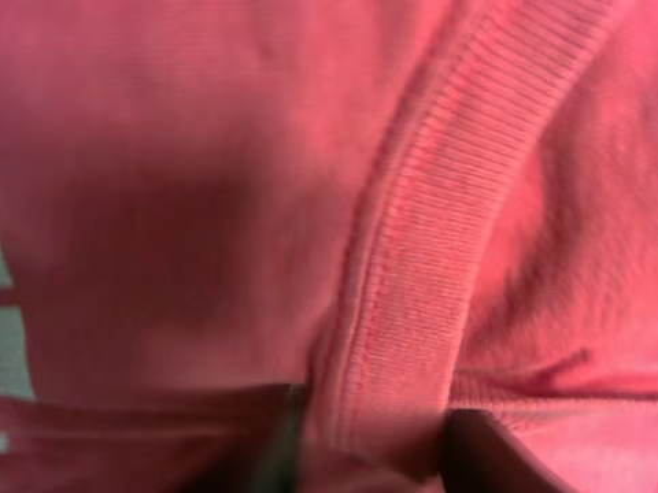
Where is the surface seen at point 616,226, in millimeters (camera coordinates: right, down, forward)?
(46, -3, 68)

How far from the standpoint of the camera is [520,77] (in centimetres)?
6.6

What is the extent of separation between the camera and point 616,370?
0.295 ft

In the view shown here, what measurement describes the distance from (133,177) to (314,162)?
30 mm

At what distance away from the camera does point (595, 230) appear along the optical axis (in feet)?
0.227

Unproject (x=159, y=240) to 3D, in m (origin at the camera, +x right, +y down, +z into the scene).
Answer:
(-0.029, -0.001, 0.080)

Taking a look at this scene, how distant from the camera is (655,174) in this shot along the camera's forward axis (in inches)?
2.52

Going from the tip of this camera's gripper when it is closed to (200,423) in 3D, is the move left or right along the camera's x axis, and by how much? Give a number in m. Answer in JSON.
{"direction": "left", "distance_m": 0.035}

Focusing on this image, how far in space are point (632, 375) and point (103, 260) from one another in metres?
0.110

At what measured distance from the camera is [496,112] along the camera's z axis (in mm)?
68

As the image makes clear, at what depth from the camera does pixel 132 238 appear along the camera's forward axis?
0.081 metres

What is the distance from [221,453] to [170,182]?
4.4 centimetres

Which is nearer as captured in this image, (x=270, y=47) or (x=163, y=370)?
(x=270, y=47)

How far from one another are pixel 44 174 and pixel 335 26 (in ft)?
0.176

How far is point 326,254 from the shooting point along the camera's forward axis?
7.9cm

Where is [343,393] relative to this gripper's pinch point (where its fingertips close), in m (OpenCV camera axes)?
(-0.005, -0.006, -0.009)

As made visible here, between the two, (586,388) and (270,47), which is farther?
(586,388)

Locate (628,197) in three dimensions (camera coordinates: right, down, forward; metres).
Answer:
(0.047, -0.008, 0.066)

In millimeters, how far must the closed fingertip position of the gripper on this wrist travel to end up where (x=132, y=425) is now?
49

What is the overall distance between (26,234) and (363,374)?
65 millimetres

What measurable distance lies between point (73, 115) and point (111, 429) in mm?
65

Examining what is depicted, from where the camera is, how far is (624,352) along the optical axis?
0.087 metres

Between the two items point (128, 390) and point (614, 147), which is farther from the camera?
point (128, 390)

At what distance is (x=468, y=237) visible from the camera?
0.244ft
